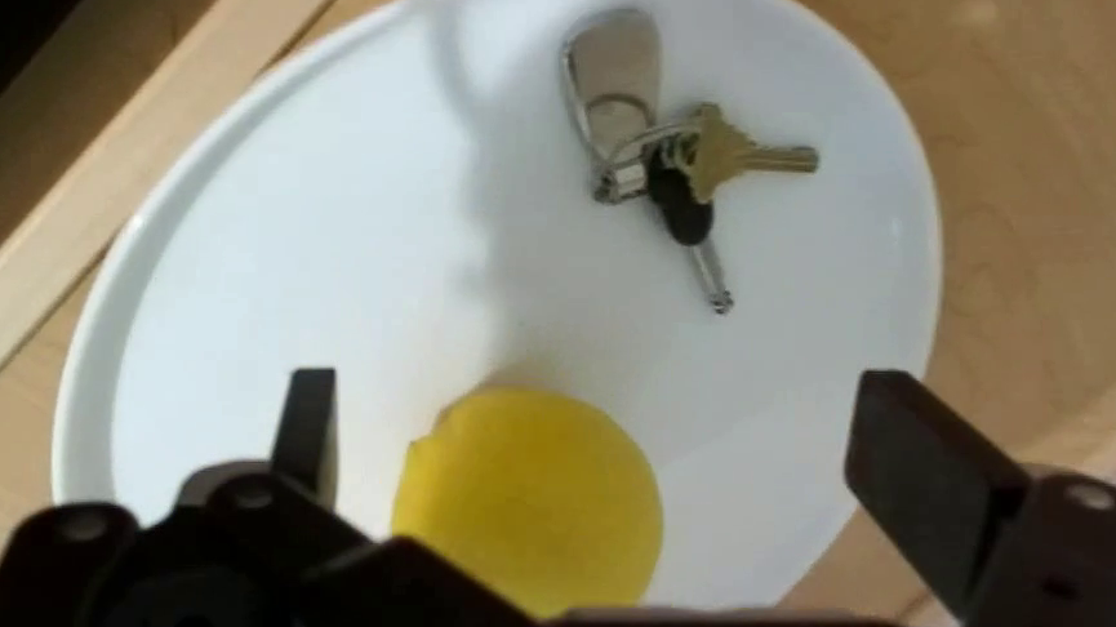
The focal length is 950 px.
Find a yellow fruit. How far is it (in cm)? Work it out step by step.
Pixel: (529, 489)
Edges: (432, 433), (655, 566)
Size in the image = √((655 − 432)² + (566 − 433)²) = 260 px
Physical size ≈ 6.5 cm
Depth = focal length × physical size ÷ size in the image = 950 × 6.5 ÷ 260 = 23.8 cm
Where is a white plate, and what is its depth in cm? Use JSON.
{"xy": [374, 238], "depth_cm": 24.1}
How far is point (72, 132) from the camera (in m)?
0.232
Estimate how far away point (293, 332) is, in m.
0.246
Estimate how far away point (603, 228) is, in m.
0.260
